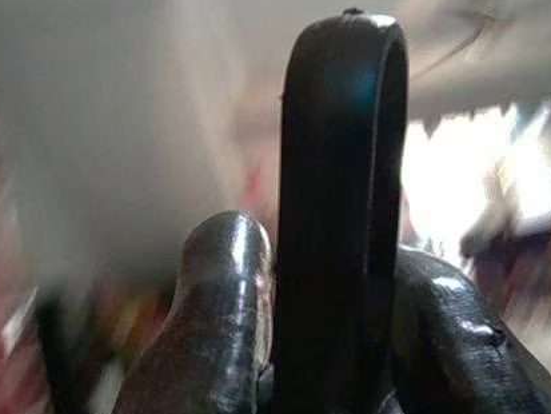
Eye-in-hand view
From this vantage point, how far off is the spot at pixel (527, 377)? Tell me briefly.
Approximately 5.9 centimeters.
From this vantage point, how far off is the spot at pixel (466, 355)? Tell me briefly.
Approximately 6.1 centimeters.
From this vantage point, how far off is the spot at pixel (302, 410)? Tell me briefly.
Approximately 6.5 centimeters.
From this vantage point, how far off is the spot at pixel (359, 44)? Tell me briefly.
Approximately 6.5 centimeters.
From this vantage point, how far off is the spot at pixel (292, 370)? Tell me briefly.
Approximately 6.6 centimeters.
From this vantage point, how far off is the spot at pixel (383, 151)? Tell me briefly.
Approximately 7.6 centimeters.
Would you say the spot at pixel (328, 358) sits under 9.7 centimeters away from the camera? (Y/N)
Y.
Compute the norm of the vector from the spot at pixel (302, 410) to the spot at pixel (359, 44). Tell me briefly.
Around 4.5 centimeters.
